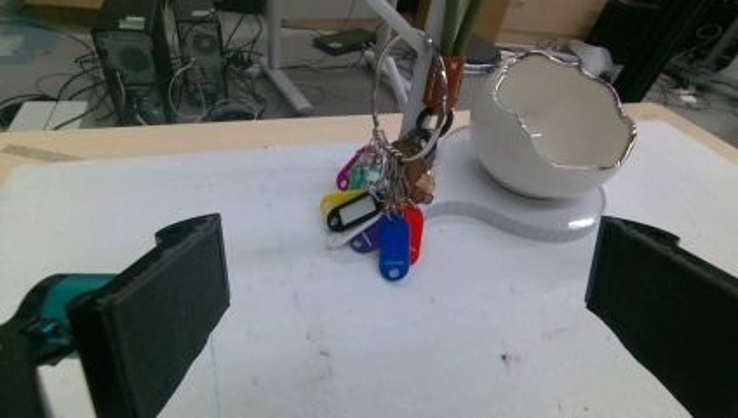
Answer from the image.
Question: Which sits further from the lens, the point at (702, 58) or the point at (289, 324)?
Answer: The point at (702, 58) is farther.

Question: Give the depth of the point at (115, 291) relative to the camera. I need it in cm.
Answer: It's roughly 5.5 centimeters from the lens.

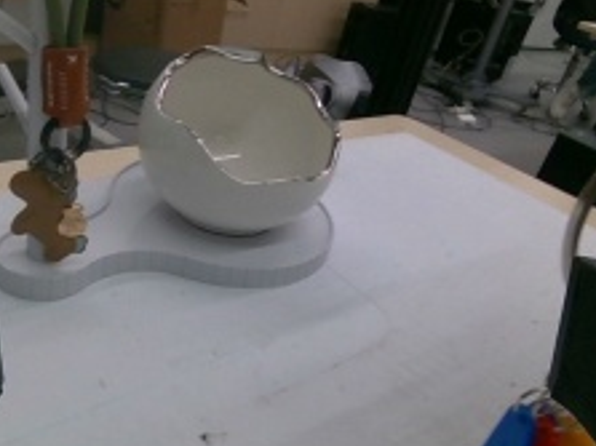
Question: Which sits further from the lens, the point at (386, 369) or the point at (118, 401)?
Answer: The point at (386, 369) is farther.

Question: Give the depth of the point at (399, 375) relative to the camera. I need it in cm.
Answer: It's roughly 33.9 centimeters from the lens.

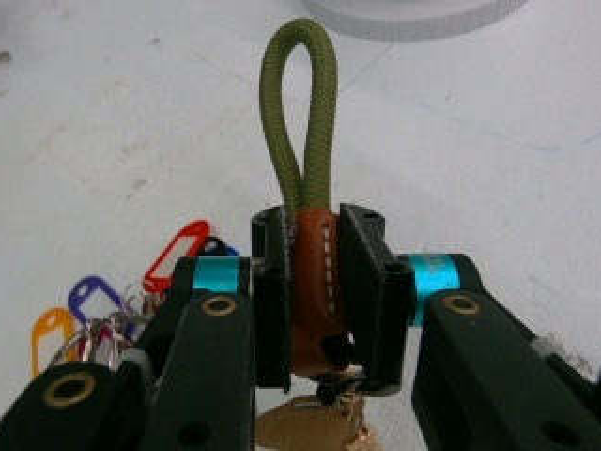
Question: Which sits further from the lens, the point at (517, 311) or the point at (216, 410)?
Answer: The point at (517, 311) is farther.

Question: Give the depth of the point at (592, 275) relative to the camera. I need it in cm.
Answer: It's roughly 17.4 centimeters from the lens.

